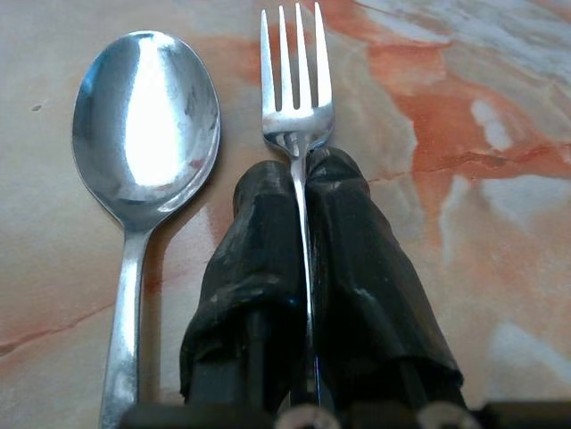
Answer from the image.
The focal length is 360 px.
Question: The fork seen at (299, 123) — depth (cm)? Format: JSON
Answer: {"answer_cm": 12}

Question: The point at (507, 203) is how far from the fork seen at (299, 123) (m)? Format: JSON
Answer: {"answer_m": 0.07}

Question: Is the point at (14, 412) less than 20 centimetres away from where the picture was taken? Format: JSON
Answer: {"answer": true}

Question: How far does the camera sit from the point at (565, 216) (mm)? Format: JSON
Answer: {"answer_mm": 112}

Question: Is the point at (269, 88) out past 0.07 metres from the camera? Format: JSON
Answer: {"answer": true}

